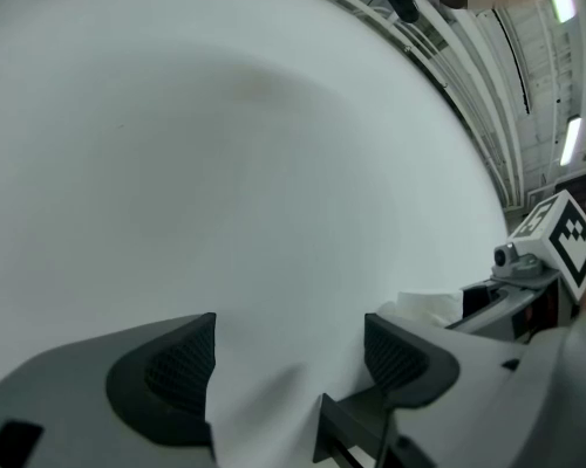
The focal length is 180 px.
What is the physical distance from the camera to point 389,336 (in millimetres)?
55

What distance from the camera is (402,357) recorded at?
0.150 feet

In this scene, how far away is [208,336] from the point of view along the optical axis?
7.1cm

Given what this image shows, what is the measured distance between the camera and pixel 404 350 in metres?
0.045

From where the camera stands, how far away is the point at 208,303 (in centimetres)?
10.0

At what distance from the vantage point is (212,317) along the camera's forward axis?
77mm

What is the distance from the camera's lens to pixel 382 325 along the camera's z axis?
0.062 metres

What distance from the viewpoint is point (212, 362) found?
0.239 ft

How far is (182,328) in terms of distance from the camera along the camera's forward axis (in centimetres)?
5.9
